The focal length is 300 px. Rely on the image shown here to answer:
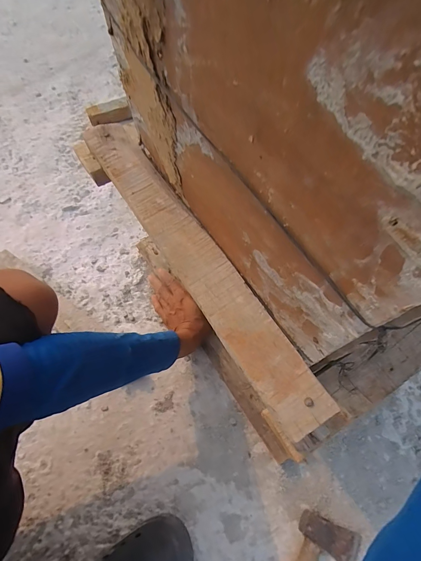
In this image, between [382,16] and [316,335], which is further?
[316,335]

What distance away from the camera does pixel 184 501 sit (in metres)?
0.489

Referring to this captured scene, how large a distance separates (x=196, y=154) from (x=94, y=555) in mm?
594

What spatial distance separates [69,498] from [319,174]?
613 mm

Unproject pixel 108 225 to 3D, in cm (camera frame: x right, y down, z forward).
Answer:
(-24.5, -13.2, 72.1)

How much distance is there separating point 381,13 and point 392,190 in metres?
0.056

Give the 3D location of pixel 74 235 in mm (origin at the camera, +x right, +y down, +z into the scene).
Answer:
(-325, -107, 715)

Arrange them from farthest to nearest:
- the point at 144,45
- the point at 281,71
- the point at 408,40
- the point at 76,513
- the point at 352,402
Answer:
the point at 76,513 → the point at 352,402 → the point at 144,45 → the point at 281,71 → the point at 408,40

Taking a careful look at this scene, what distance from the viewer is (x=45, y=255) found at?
2.282ft

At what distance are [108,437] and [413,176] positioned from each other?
588 mm

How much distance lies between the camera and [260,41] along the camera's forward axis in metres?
0.133

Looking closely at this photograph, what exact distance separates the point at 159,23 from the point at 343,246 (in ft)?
0.604

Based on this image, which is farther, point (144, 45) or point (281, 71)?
point (144, 45)

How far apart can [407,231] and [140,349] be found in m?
0.364

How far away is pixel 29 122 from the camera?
0.911 metres

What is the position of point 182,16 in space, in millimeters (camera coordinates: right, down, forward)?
(-16, -152, 172)

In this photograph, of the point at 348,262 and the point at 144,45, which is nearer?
the point at 348,262

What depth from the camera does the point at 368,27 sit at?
93mm

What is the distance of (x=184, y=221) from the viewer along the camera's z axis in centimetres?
34.6

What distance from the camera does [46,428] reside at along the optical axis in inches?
21.41

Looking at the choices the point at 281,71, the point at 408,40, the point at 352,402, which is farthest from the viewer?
the point at 352,402

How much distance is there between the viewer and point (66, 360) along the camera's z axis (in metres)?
0.331

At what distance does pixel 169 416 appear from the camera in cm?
54.3
